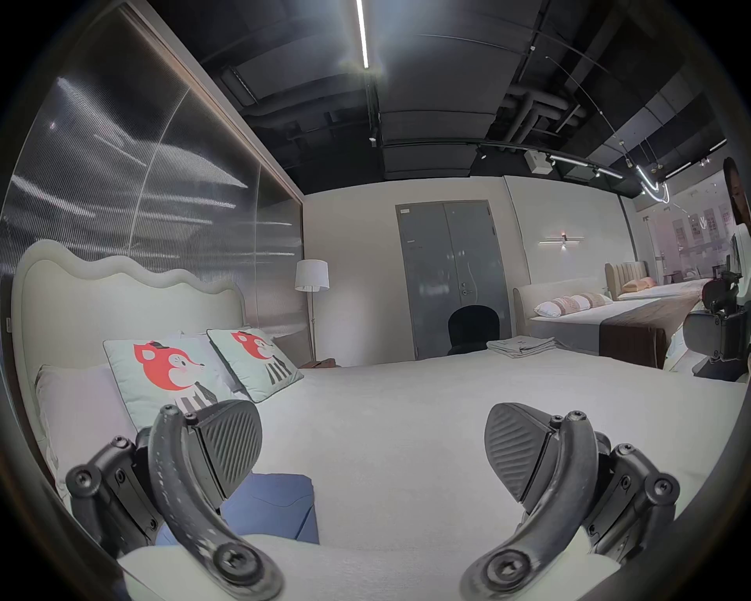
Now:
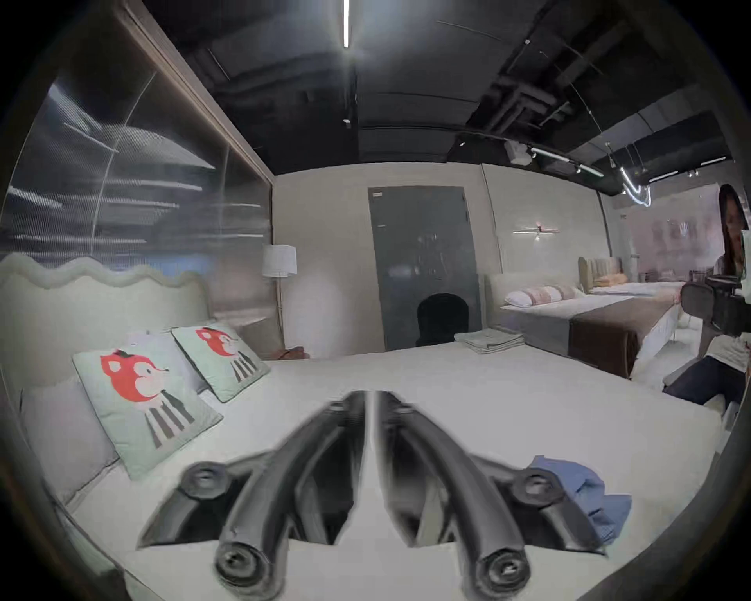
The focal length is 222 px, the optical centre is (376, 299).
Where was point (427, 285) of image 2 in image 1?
[457, 299]
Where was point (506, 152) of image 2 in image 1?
[527, 162]
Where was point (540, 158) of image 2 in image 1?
[560, 165]
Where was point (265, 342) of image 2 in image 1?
[297, 355]
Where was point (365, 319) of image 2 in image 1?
[395, 334]
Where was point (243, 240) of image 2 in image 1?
[276, 256]
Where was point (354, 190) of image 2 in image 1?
[382, 207]
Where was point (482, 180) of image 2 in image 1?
[506, 192]
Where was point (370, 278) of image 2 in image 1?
[400, 293]
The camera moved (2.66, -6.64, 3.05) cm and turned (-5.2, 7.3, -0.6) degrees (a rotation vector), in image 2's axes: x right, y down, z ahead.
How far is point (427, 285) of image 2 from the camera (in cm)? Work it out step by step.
Match in image 1: (457, 299)
Lens distortion: small
Corrected for the turn = (457, 299) rotated by (5.2, -7.3, 0.6) degrees = (427, 280)
Shift in y = 280 - 285 = -5 px, too small to triangulate
Depth: about 295.5 cm
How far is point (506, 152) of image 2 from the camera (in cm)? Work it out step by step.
Match in image 1: (527, 162)
Lens distortion: too large to triangulate
Depth: about 298.0 cm
